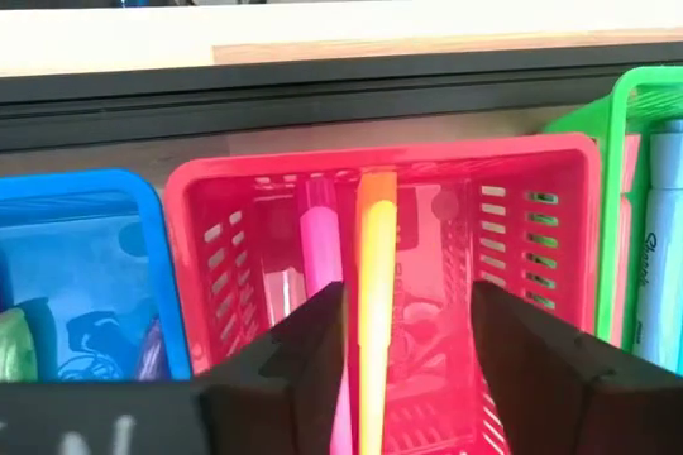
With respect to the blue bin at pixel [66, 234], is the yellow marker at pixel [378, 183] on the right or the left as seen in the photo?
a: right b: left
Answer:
a
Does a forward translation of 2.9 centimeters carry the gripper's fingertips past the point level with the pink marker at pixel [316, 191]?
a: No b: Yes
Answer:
b
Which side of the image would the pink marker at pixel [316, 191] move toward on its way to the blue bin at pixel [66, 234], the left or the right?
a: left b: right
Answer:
a
